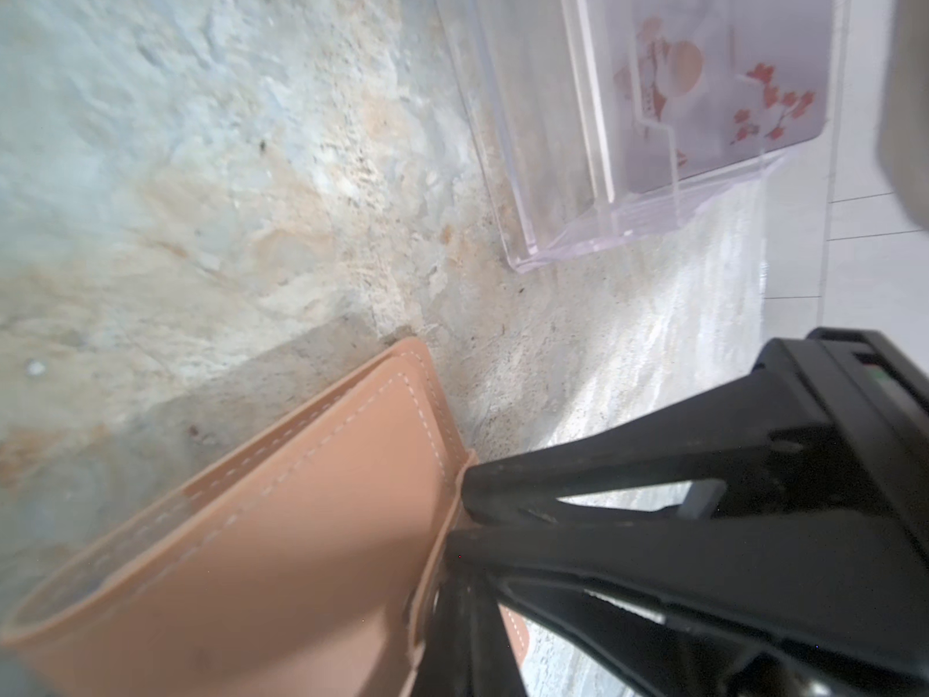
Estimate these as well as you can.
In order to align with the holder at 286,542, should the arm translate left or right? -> left
